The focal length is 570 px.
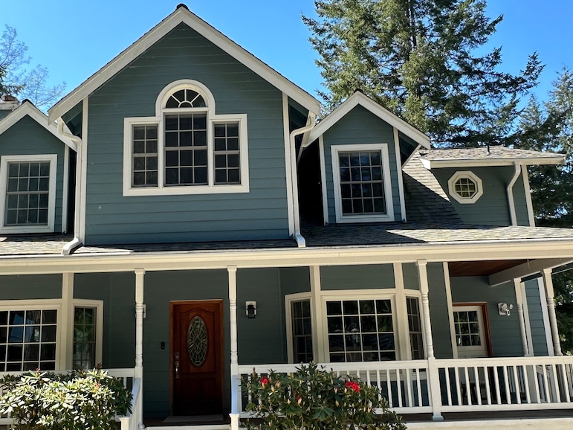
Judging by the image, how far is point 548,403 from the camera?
8885mm

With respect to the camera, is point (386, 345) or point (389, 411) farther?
point (386, 345)

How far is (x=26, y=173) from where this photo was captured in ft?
36.0

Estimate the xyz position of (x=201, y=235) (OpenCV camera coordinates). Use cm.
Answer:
(-153, 36, 1009)

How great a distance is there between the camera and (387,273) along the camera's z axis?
10510 mm

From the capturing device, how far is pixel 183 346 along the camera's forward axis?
1043 cm

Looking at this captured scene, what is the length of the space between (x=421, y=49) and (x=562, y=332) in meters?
12.4

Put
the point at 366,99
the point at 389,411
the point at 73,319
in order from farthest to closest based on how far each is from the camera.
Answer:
1. the point at 366,99
2. the point at 73,319
3. the point at 389,411

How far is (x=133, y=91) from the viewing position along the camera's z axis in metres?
10.4

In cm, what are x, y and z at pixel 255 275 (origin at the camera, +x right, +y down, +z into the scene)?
(-60, 113, 1073)

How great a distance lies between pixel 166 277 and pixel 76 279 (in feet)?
5.32

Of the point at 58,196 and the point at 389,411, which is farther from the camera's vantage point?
the point at 58,196

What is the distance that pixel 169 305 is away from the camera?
412 inches

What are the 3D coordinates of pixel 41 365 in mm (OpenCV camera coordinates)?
(-4271, 2630, 9640)

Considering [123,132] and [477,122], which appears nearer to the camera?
[123,132]

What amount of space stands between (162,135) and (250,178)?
5.90 ft

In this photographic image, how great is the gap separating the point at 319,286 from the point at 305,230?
1057 millimetres

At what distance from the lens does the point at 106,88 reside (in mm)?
10383

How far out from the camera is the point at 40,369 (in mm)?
9668

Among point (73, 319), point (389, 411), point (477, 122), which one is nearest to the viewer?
point (389, 411)

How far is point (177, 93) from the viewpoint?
10.6 meters

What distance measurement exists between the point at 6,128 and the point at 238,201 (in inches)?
195

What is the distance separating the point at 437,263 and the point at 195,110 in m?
5.41
